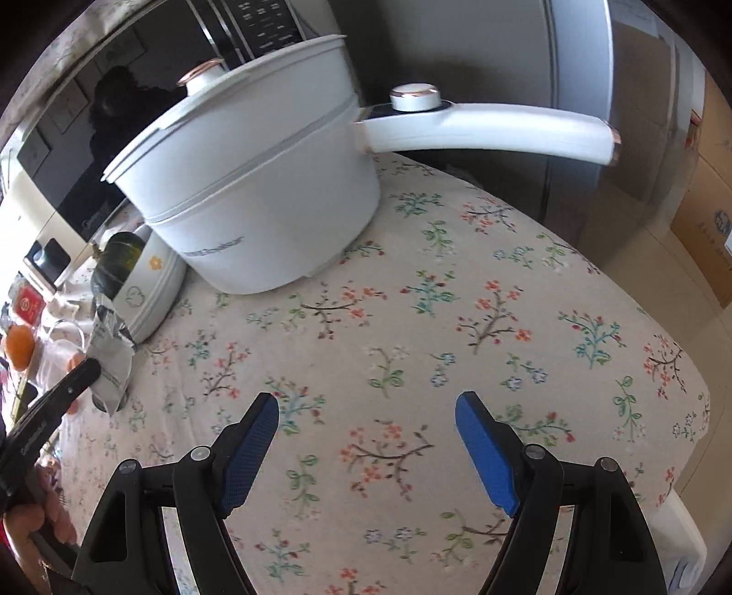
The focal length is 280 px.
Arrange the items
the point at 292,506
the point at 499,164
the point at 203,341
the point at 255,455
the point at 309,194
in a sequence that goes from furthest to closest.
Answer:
the point at 499,164, the point at 203,341, the point at 309,194, the point at 292,506, the point at 255,455

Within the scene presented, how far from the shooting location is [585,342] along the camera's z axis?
0.15m

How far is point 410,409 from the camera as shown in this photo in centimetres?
16.5

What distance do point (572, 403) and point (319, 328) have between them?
18.6 cm

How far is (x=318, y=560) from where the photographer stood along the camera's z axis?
127mm

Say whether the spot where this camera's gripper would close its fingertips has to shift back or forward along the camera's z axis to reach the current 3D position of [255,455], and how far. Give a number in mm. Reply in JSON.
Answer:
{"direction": "back", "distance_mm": 43}

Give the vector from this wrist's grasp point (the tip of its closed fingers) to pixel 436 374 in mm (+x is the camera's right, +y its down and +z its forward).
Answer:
(42, -4, 43)

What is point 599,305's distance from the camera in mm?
156

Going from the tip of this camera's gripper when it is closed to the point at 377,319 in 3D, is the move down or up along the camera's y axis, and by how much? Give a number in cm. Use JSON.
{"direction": "up", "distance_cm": 3.8}

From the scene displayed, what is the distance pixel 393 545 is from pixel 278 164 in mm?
237

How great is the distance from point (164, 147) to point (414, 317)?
0.651 ft

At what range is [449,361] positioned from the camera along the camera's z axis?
0.17 meters

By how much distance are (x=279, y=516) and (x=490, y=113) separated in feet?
1.01

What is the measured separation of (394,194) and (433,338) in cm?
17.1

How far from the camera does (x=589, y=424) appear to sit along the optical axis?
0.12m

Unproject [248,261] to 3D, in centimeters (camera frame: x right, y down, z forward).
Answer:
(-9.1, -4.7, 19.9)

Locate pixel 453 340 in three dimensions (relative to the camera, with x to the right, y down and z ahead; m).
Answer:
(0.056, 0.012, 0.180)

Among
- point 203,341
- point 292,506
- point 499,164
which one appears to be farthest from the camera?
point 499,164

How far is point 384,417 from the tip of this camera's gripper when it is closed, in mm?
45

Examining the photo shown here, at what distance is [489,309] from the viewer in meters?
0.18

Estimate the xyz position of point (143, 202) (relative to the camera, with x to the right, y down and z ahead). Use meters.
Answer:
(-0.166, -0.089, 0.146)

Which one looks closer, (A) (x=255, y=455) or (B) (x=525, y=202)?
(A) (x=255, y=455)

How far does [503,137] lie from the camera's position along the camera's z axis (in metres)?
0.15

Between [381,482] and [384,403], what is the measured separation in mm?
50

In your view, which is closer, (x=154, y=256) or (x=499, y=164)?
(x=154, y=256)

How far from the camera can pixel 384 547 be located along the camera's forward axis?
0.12m

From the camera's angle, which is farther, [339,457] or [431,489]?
[339,457]
